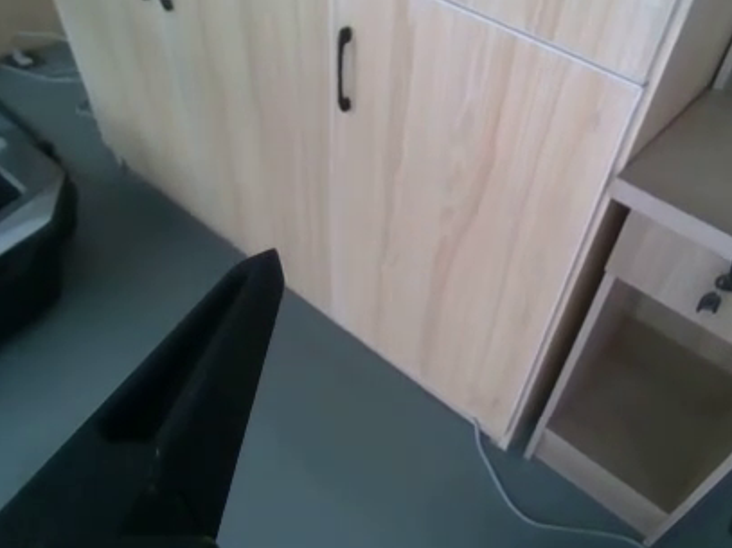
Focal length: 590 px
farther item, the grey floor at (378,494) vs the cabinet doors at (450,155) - the grey floor
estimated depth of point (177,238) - 129 centimeters
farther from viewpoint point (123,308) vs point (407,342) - point (123,308)
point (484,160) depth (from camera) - 70 centimeters
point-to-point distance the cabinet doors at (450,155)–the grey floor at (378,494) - 56 centimeters
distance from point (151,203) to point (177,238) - 12 centimeters
